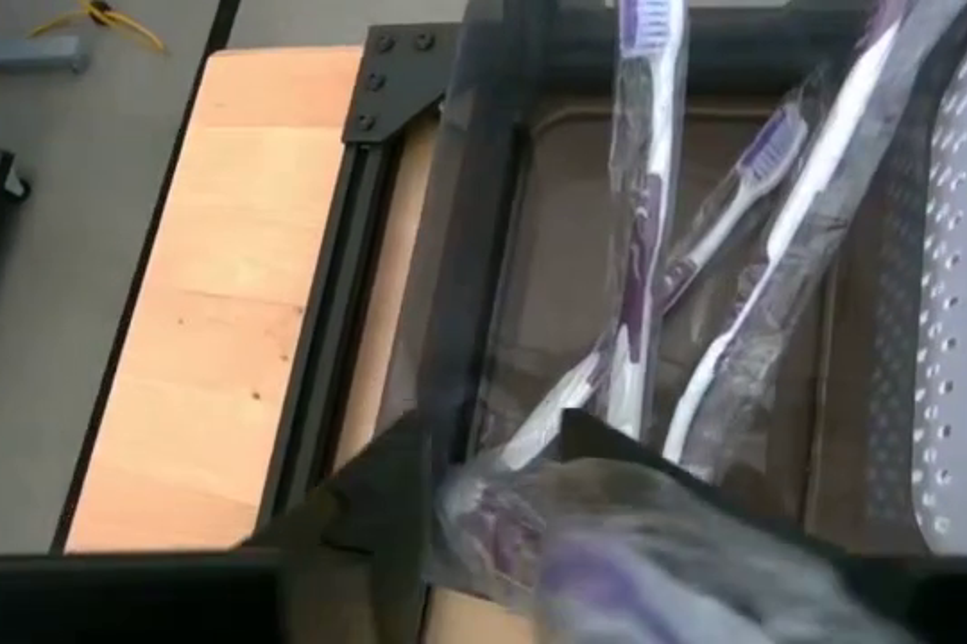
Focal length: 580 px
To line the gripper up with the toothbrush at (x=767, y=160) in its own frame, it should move 11.0cm to the right and 4.1cm up.
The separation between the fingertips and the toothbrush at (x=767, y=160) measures 17.0cm.
